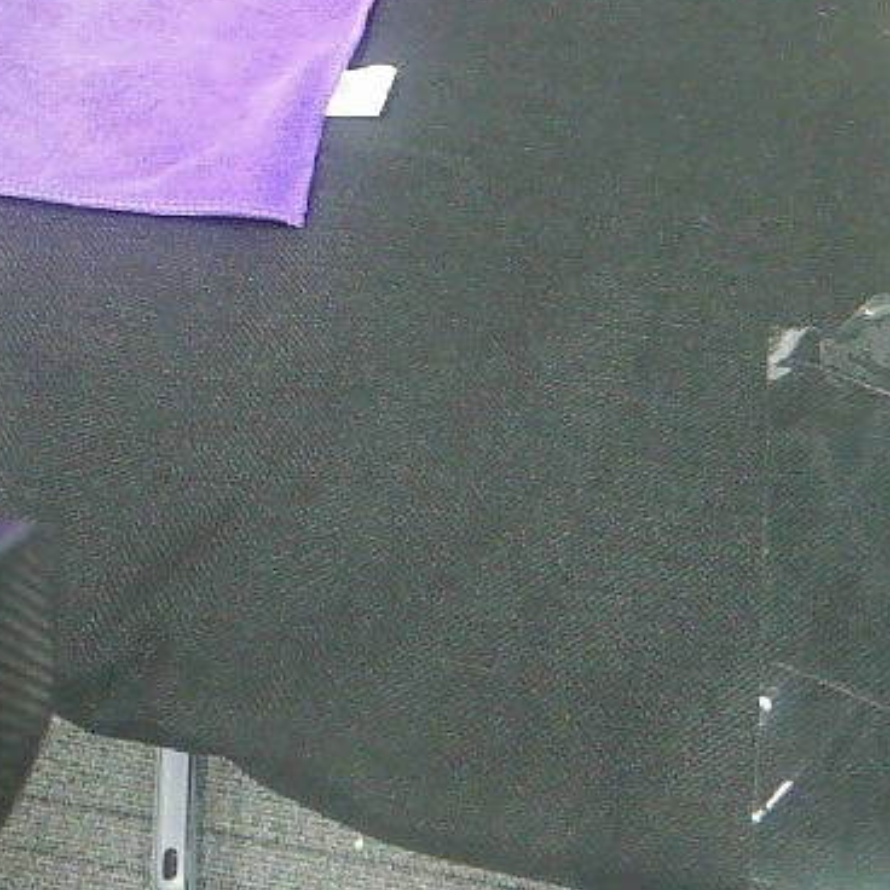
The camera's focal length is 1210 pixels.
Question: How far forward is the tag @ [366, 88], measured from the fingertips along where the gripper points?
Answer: Close to 34.3 cm.

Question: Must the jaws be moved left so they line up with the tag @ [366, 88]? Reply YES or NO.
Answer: YES

